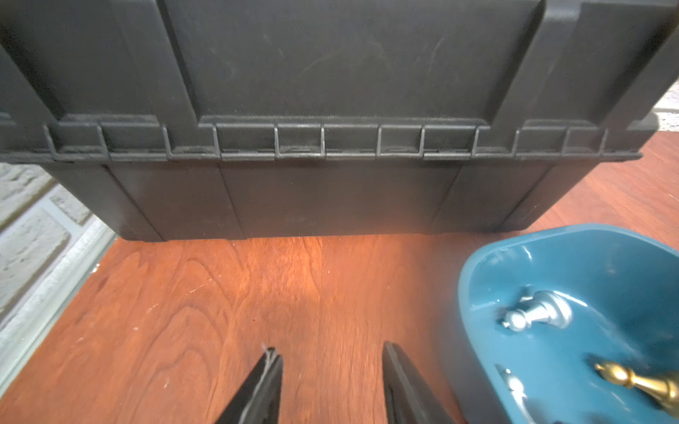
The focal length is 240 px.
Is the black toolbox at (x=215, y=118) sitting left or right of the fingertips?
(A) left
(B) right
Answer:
A
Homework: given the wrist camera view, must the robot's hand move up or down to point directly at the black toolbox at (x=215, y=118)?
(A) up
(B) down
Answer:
A
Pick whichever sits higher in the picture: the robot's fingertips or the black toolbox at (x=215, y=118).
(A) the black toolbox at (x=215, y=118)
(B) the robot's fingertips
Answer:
A
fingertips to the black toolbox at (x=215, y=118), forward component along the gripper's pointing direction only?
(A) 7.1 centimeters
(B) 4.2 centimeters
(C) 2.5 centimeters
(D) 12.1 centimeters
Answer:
A
